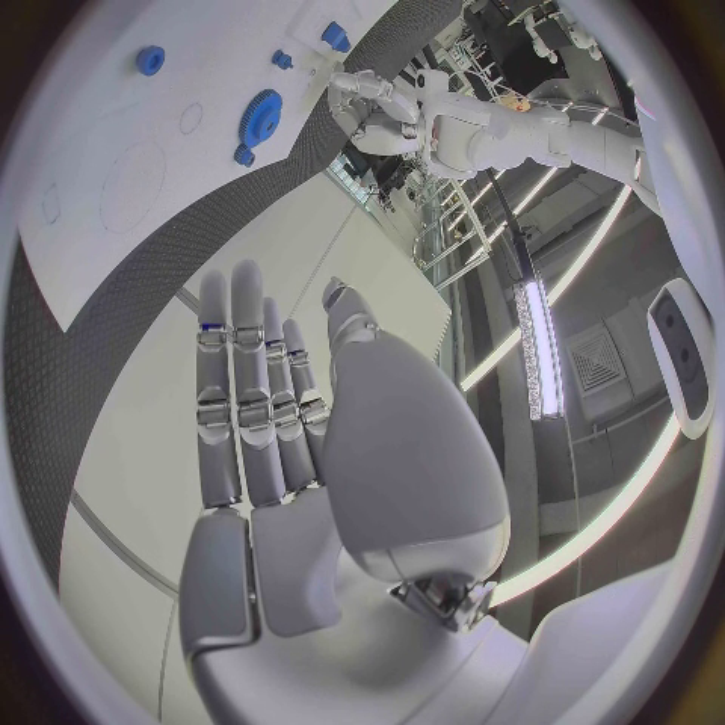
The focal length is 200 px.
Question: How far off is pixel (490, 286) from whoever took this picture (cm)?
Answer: 242.4 centimeters.

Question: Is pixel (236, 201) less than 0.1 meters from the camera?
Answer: No.

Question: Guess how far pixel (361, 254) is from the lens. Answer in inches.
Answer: 43.5 inches.

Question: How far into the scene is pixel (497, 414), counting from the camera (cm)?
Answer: 188.7 centimeters.

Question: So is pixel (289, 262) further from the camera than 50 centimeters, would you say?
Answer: Yes.

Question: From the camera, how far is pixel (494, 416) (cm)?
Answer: 191.2 centimeters.

